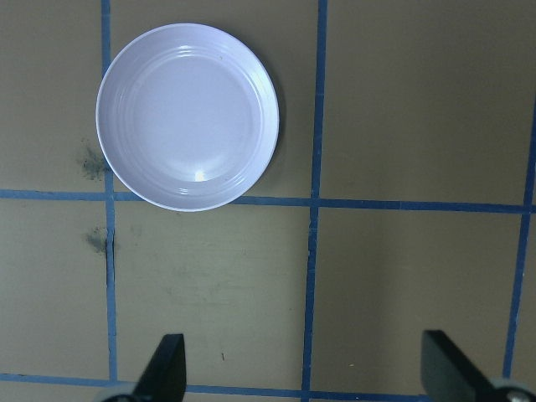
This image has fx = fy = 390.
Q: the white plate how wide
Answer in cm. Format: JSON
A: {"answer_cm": 19.7}
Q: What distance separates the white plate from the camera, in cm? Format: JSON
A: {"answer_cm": 43.6}
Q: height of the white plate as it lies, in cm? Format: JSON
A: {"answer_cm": 2.3}
